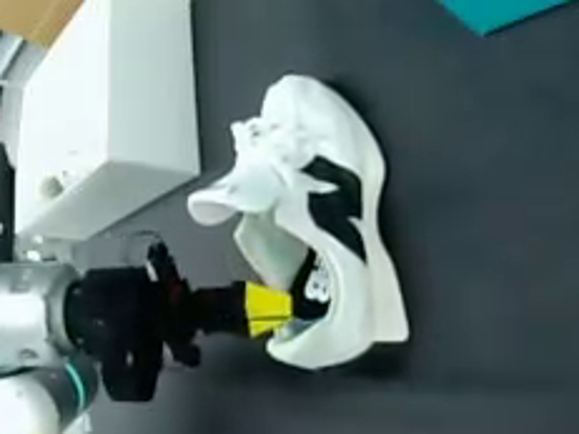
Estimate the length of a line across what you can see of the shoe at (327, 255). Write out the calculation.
True span ~ 23.0 cm
Endpoints: (251, 121), (377, 341)
Span in pixels = sqrt((377 - 251)**2 + (341 - 121)**2) = 254 px
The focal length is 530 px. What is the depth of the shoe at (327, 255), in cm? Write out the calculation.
Depth = focal length * true span / span in pixels = 530 * 23.0 / 254 = 48.0 cm
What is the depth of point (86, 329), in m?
0.424
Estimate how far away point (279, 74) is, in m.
0.593
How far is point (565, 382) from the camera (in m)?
0.337
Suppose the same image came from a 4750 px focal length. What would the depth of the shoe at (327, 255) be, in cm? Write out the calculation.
Depth = focal length * true span / span in pixels = 4750 * 23.0 / 254 = 430.1 cm
